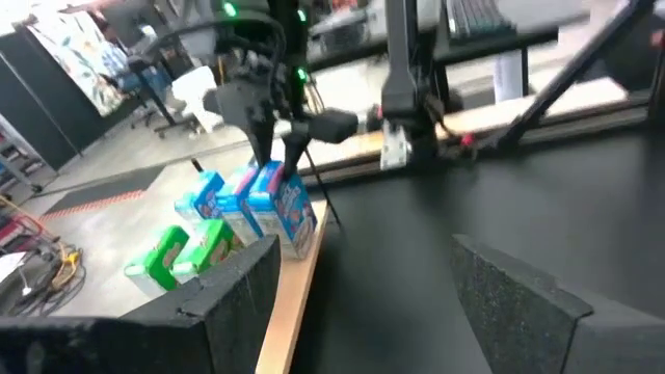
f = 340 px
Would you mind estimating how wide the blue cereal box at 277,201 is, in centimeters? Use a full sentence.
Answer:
The breadth of the blue cereal box at 277,201 is about 8.2 cm.
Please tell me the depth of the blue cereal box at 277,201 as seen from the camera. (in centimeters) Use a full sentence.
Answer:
The range from the camera to the blue cereal box at 277,201 is 42.3 cm.
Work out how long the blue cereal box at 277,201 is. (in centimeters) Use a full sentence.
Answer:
Measured along its longest side, the blue cereal box at 277,201 is about 13.9 cm.
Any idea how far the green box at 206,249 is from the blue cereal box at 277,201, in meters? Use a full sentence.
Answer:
In the real scene, the green box at 206,249 and the blue cereal box at 277,201 are separated by 0.104 m, point to point.
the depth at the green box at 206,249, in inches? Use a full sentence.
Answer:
In this image, the depth of the green box at 206,249 is roughly 14.3 in.
